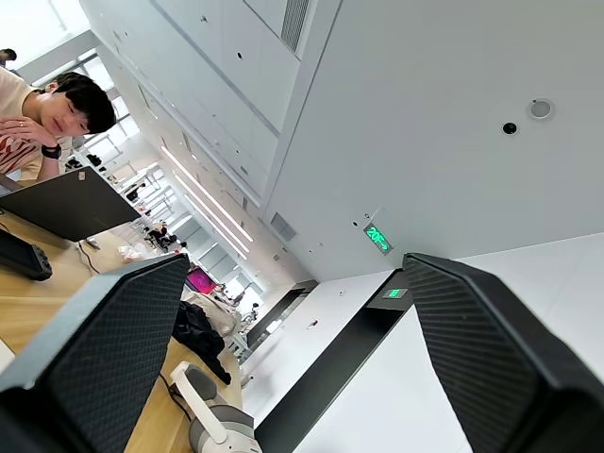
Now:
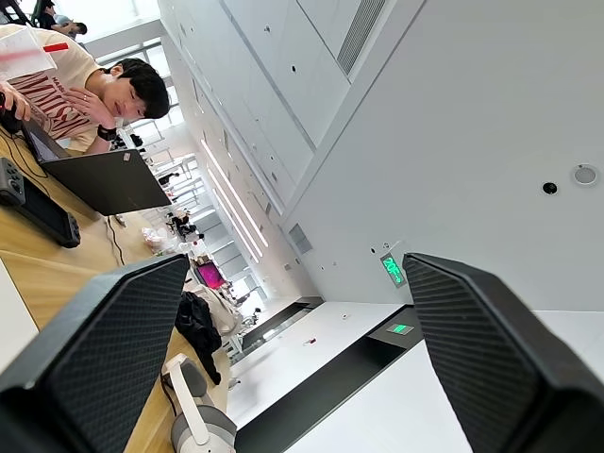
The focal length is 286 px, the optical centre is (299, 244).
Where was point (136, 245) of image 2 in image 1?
[115, 265]
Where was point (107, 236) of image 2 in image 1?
[81, 262]
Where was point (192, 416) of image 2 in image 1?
[206, 418]
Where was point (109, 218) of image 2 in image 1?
[80, 243]
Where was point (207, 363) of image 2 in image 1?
[213, 366]
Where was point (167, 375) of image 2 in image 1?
[173, 385]
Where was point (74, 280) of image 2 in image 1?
[54, 312]
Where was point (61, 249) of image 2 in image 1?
[34, 283]
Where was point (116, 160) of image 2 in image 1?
[72, 182]
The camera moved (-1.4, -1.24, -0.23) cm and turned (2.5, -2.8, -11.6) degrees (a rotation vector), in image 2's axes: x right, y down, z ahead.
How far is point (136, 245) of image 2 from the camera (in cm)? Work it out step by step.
In image 1: (115, 265)
Lens distortion: small
Corrected for the turn = (115, 265) rotated by (-2.5, 2.8, 11.6) degrees = (132, 242)
Parallax in x = 132 − 136 = -4 px, too small to triangulate
Estimated depth ≈ 124.5 cm
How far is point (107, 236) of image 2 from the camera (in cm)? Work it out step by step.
In image 1: (81, 262)
Lens distortion: small
Corrected for the turn = (81, 262) rotated by (-2.5, 2.8, 11.6) degrees = (102, 232)
Parallax in x = 102 − 107 = -5 px, too small to triangulate
Estimated depth ≈ 93.7 cm
